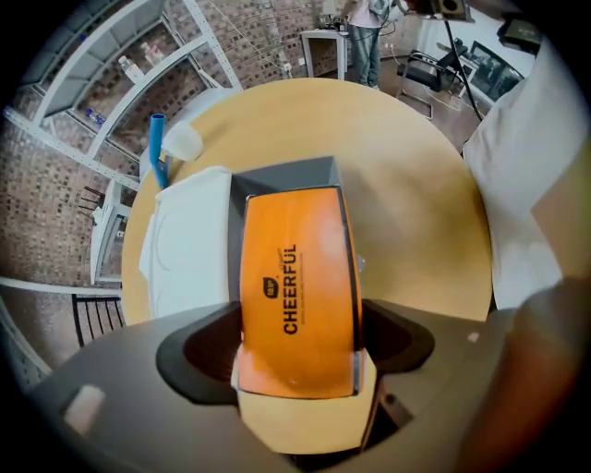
Of the two, the spot at pixel 230,120 and the orange tissue pack @ 298,297, the farther is the spot at pixel 230,120.
As far as I can tell, the spot at pixel 347,290 is 8.6 centimeters from the camera.
In this image, the depth of the spot at pixel 201,288 is roughly 10.1 centimeters.
The camera is separated from the spot at pixel 379,173 by 17.3 centimeters.
Going straight from the spot at pixel 201,288 to the orange tissue pack @ 298,297 covers 8.4 centimeters.
